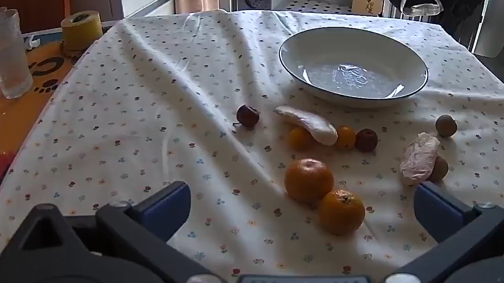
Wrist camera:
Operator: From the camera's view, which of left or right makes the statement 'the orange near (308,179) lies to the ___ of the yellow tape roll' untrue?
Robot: left
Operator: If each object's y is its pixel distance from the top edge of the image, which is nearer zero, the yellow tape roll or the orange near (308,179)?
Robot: the yellow tape roll
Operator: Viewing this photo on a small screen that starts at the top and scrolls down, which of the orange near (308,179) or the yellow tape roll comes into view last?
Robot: the orange
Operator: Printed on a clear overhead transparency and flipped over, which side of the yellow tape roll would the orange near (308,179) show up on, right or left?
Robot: left
